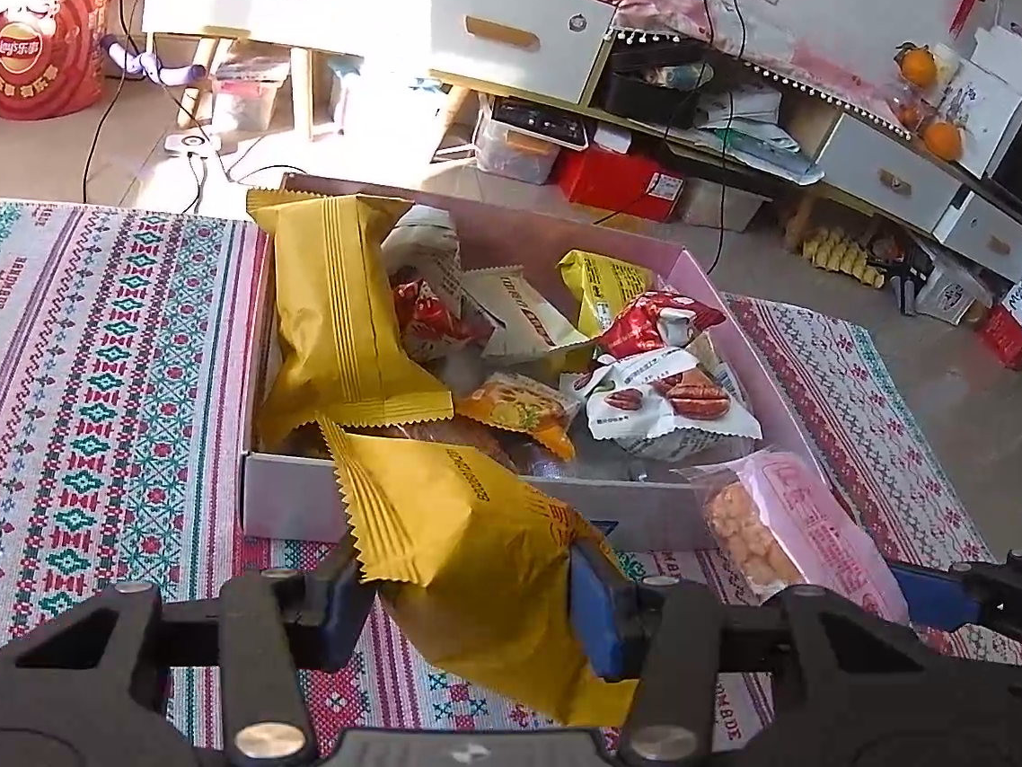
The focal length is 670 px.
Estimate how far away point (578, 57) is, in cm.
103.6
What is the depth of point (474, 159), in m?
1.254
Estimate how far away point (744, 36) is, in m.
1.041
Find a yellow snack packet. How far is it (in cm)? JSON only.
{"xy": [471, 546], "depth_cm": 12.4}
